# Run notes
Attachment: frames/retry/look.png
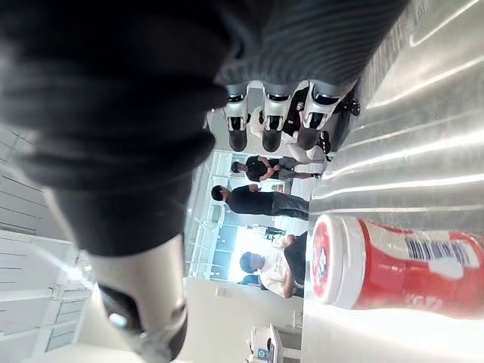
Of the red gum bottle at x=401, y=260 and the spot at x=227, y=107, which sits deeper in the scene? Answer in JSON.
{"answer": "spot at x=227, y=107"}
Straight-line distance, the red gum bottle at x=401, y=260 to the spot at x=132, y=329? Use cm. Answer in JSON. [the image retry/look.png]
{"answer_cm": 12.8}
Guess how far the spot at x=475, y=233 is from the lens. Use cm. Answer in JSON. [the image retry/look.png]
{"answer_cm": 14.8}
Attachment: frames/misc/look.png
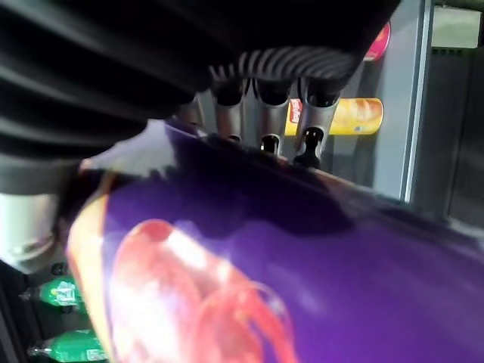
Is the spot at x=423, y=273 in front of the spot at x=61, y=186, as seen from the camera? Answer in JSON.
{"answer": true}
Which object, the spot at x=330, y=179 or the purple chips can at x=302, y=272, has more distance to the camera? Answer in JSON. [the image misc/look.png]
{"answer": "spot at x=330, y=179"}
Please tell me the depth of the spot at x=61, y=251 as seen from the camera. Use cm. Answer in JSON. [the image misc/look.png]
{"answer_cm": 9.2}
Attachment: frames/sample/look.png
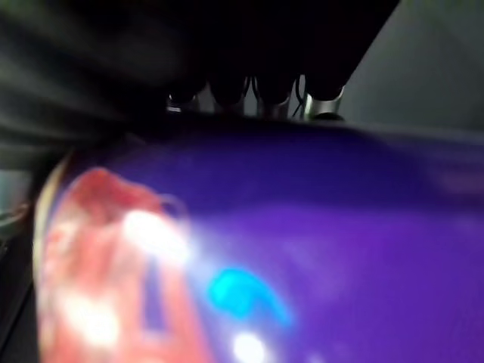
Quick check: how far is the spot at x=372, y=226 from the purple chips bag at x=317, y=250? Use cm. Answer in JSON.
{"answer_cm": 1.7}
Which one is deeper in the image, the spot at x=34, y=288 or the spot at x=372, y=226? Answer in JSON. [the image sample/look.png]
{"answer": "spot at x=34, y=288"}
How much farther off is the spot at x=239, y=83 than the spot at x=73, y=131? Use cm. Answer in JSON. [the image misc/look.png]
{"answer_cm": 5.4}
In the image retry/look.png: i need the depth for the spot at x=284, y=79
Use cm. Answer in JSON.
{"answer_cm": 9.0}
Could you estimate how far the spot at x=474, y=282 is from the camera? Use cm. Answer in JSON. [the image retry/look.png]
{"answer_cm": 11.8}
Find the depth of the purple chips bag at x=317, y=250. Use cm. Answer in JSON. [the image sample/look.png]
{"answer_cm": 5.9}
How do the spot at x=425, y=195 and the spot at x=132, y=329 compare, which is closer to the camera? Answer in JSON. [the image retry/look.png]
{"answer": "spot at x=132, y=329"}
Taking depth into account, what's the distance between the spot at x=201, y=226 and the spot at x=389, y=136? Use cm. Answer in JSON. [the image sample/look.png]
{"answer_cm": 6.9}
